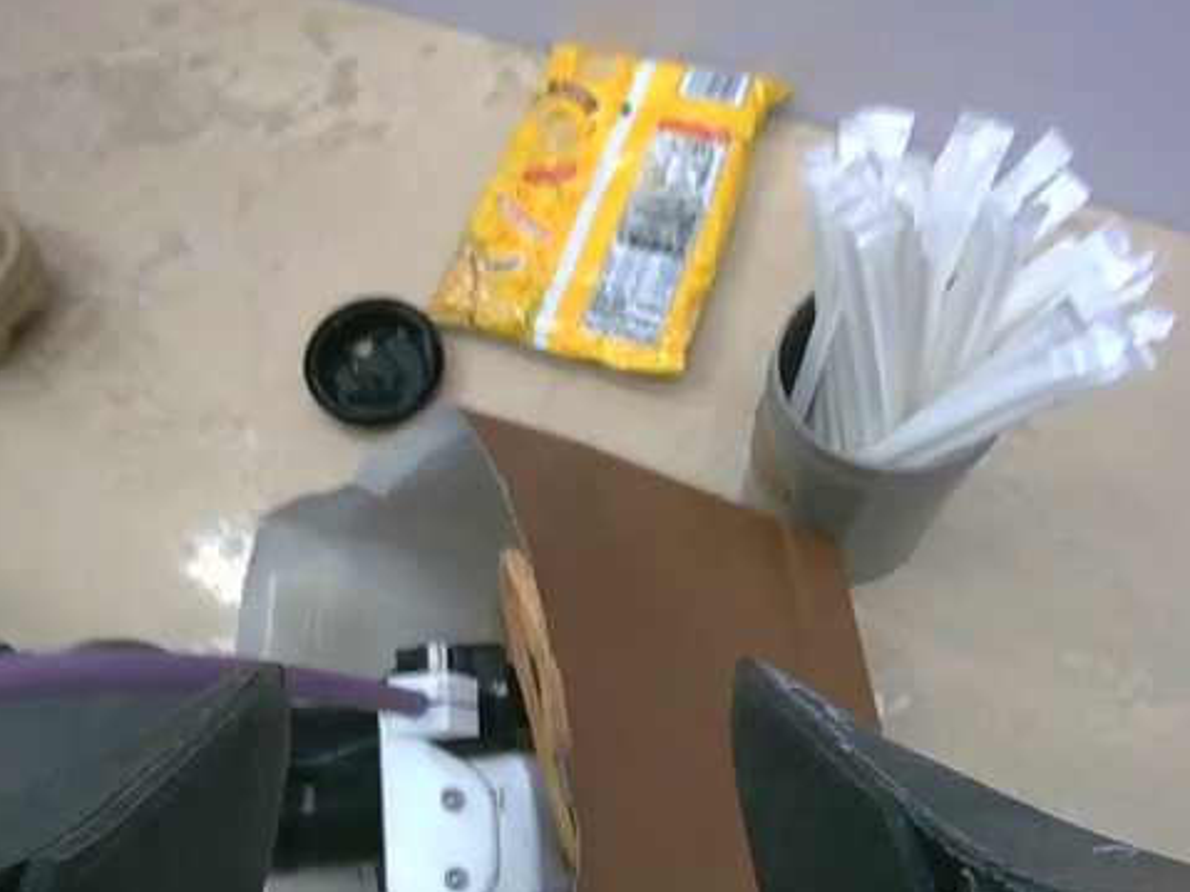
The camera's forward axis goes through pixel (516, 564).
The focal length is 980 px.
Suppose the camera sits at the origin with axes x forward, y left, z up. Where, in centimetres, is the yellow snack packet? (62.1, -5.3, 21.4)
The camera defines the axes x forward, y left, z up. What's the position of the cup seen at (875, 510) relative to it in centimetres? (45.4, -16.7, 2.5)
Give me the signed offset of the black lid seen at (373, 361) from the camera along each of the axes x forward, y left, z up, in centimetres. (63.3, 9.2, 13.1)
